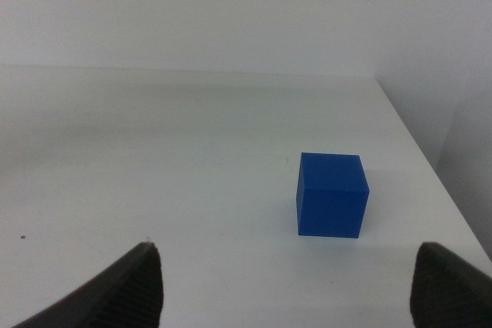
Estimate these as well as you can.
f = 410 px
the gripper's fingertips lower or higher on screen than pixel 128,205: lower
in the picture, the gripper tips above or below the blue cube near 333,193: below
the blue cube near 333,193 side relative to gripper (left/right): right
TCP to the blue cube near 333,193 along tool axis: 18 cm
